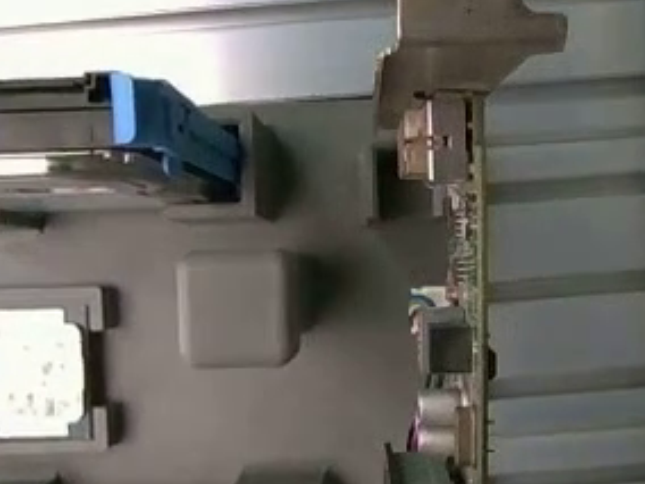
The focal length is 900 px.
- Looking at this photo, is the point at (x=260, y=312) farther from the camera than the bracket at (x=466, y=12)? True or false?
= true
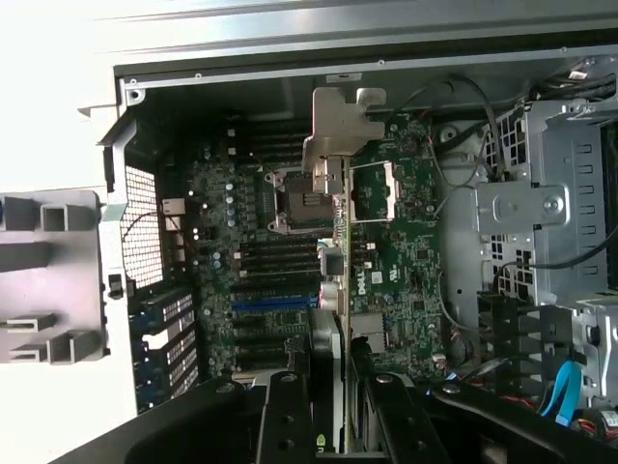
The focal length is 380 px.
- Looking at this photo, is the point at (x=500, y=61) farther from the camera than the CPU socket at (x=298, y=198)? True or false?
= false
